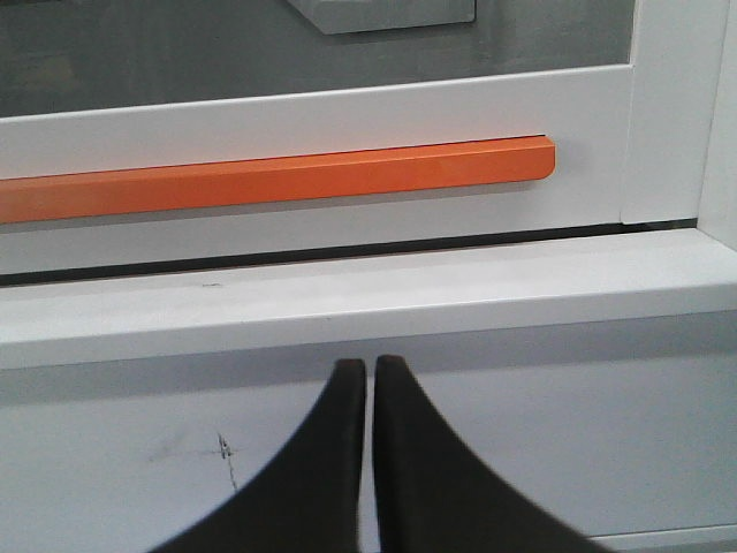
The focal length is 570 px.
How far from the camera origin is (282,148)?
0.362 meters

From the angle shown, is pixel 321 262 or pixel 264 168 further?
pixel 321 262

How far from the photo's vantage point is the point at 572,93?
0.345m

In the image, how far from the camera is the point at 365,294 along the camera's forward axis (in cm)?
35.7

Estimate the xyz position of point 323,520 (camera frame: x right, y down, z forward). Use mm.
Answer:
(-6, 29, 63)

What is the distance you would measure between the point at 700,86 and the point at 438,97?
15.8 centimetres

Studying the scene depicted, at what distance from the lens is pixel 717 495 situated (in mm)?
423

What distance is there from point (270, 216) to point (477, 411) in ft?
0.627

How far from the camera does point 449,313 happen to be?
13.78 inches

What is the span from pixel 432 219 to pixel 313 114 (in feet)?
0.337

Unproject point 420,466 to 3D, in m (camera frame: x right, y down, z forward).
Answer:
(0.006, 0.028, 0.077)

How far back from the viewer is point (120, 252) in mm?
380

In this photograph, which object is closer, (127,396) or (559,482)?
(127,396)

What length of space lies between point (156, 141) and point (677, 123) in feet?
1.063

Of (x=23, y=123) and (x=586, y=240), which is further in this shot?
(x=586, y=240)

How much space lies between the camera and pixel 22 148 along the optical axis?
0.353 meters

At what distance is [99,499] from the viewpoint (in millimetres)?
399

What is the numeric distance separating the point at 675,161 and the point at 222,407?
33.4cm

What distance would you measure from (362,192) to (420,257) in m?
0.065

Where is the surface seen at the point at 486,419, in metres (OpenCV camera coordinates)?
(0.077, 0.109, 0.390)

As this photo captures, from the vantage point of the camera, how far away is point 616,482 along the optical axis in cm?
41.3
